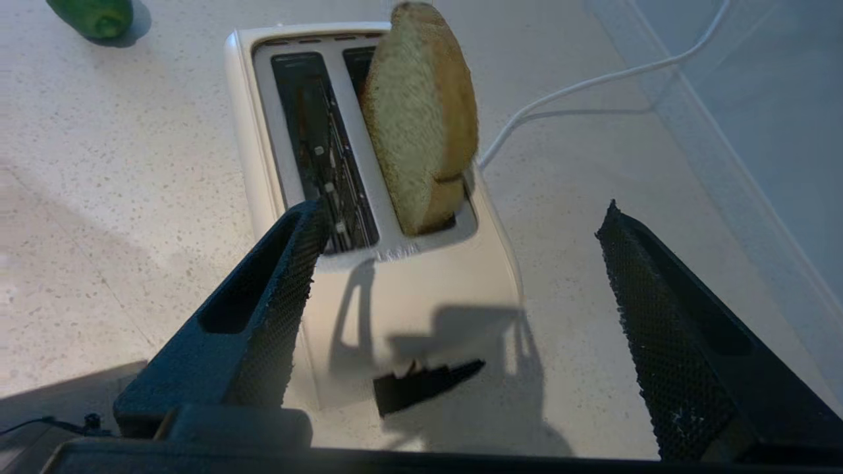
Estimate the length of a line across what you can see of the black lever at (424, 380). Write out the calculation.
Physical size ~ 5.8 cm
Edges: (375, 400), (479, 359)
Size in pixels = sqrt((479 - 375)**2 + (400 - 359)**2) = 112 px
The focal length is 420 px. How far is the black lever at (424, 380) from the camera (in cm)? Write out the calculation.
Depth = focal length * physical size / size in pixels = 420 * 5.8 / 112 = 21.8 cm
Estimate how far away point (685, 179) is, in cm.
50.8
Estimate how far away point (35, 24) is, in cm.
39.4
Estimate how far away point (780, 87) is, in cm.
42.2
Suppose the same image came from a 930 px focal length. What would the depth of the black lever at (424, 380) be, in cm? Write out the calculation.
Depth = focal length * physical size / size in pixels = 930 * 5.8 / 112 = 48.2 cm
